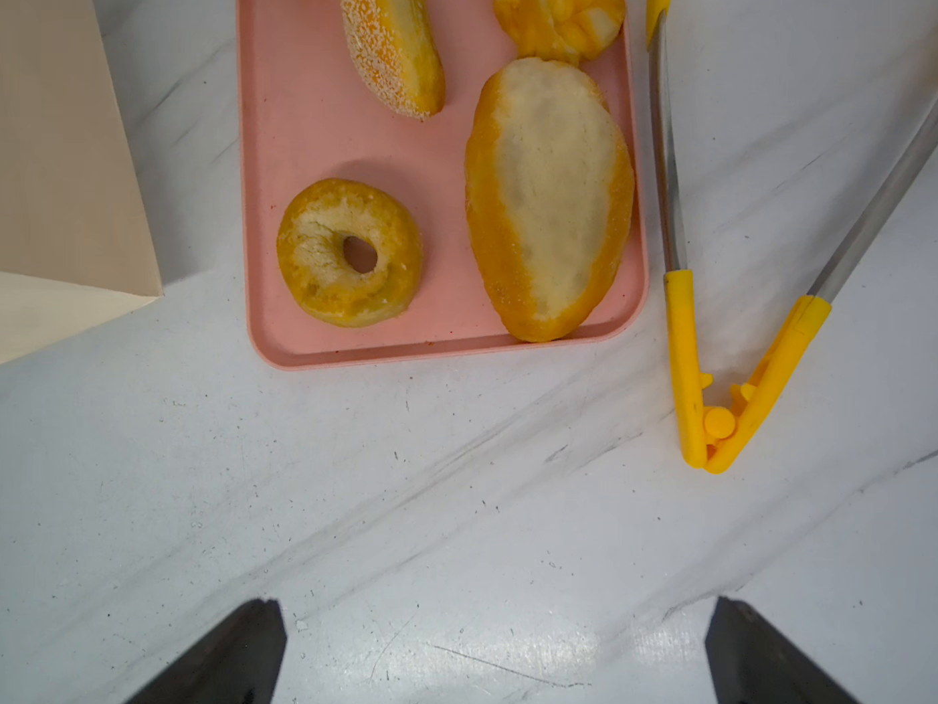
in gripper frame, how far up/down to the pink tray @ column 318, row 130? Up: 8.7 cm.
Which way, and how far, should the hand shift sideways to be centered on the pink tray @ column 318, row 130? Left: 12.9 cm.
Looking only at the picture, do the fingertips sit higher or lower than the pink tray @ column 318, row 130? Lower.
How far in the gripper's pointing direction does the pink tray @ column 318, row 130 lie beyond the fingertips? 29.4 cm.
